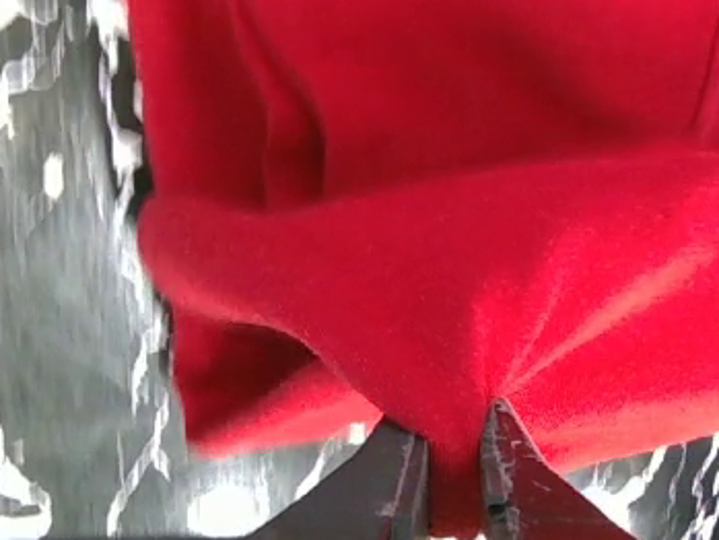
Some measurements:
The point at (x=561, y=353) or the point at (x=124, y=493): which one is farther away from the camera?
The point at (x=124, y=493)
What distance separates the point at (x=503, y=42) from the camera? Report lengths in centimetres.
Around 25.7 centimetres
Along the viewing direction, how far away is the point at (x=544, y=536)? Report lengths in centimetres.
Around 7.8 centimetres
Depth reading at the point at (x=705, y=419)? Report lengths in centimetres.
Around 19.2 centimetres
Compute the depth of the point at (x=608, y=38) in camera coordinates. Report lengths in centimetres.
Around 26.6 centimetres
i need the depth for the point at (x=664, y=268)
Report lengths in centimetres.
Around 17.9 centimetres
